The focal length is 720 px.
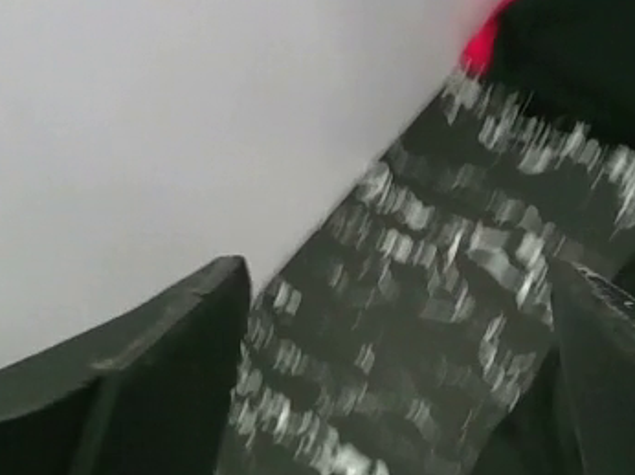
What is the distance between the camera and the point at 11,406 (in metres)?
0.079

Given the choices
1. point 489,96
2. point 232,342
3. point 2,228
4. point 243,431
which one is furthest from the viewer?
point 489,96

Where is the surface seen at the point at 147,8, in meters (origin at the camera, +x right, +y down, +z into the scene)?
(-0.108, -0.148, 0.468)

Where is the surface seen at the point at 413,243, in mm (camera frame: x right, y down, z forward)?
(85, 4, 622)

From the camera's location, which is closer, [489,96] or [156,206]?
[156,206]

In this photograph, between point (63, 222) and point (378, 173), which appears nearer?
point (63, 222)

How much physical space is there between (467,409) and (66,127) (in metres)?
0.340

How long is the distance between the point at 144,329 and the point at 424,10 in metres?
0.577

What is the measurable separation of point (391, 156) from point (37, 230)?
12.62 inches

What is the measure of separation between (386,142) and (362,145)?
1.24 inches

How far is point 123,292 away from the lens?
22.48 inches

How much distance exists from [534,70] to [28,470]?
593 mm

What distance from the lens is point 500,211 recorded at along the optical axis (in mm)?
599

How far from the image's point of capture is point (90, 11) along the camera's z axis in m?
0.446

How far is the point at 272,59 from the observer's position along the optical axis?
0.551 m

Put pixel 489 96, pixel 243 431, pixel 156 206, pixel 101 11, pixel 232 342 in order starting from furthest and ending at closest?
1. pixel 489 96
2. pixel 243 431
3. pixel 156 206
4. pixel 101 11
5. pixel 232 342

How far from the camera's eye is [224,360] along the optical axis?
142mm

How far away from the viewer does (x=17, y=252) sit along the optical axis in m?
0.497

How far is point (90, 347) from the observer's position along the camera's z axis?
4.02 inches

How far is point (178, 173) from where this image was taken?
0.549 m

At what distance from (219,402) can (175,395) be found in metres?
0.028

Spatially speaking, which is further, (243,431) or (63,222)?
(243,431)

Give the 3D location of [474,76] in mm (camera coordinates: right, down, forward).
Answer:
(154, -159, 684)
